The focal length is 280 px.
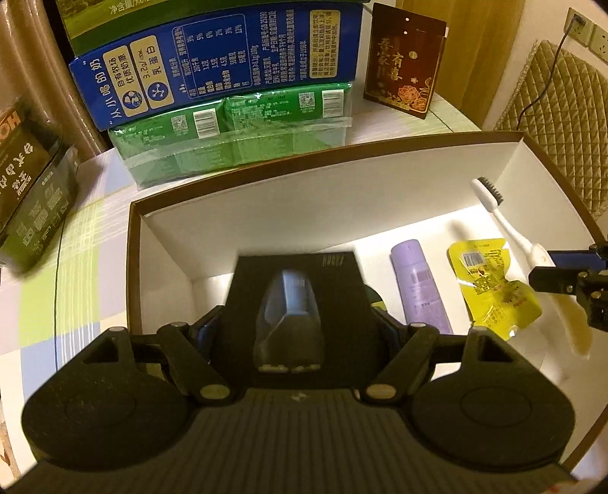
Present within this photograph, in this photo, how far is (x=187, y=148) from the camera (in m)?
0.277

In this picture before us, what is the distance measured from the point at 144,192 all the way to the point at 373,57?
36.3 centimetres

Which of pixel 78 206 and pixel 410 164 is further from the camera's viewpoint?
pixel 78 206

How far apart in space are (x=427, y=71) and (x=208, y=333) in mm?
400

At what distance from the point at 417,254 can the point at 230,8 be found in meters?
0.264

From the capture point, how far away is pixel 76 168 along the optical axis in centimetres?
30.5

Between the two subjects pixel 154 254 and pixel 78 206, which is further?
pixel 78 206

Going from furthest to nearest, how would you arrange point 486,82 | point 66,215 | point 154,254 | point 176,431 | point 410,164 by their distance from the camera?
point 486,82 → point 66,215 → point 410,164 → point 154,254 → point 176,431

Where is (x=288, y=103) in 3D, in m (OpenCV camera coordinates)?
(-0.010, -0.137, 0.260)

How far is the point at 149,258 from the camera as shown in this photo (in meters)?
0.158

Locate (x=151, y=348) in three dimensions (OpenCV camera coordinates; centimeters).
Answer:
(-5.1, 3.7, 8.3)

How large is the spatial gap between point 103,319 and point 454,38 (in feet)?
2.564

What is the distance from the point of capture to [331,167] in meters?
0.177

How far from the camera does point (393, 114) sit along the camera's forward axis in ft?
1.268

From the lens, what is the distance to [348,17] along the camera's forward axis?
19.4 centimetres

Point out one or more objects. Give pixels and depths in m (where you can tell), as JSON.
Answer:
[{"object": "quilted chair", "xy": [559, 114]}, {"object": "open white box", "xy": [266, 190], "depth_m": 0.177}, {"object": "dark tissue pack", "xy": [27, 182]}, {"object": "black shaver box", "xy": [293, 300]}, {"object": "dark red paper bag", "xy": [403, 61], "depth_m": 0.314}]

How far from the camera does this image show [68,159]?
0.867 feet

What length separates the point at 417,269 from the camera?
223mm
